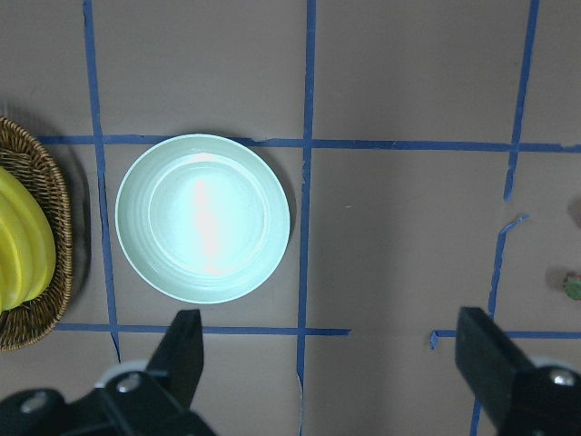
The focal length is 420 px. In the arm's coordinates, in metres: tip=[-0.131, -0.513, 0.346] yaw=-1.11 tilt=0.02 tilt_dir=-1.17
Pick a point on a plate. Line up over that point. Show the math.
Plate: pixel (202, 220)
Going straight down, the gripper lands at: (309, 188)
Gap right in the image ≈ -0.124 m
Gap up in the image ≈ -0.034 m
Image right, in the arm's axes = (cos(yaw), sin(yaw)) = (cos(-1.11), sin(-1.11)) = (0.445, -0.896)
Image up, in the arm's axes = (-sin(yaw), cos(yaw)) = (0.896, 0.445)
Move = gap right × image right + gap up × image up = -0.124 × (0.445, -0.896) + (-0.034) × (0.896, 0.445) = (-0.086, 0.096) m
Target = tip + move = (-0.131, -0.513) + (-0.086, 0.096) = (-0.217, -0.417) m
Distance to move = √((-0.086)² + 0.096²) = 0.129 m
Lined up to begin with (within 0.02 m)? 0.129 ≥ 0.02, so no
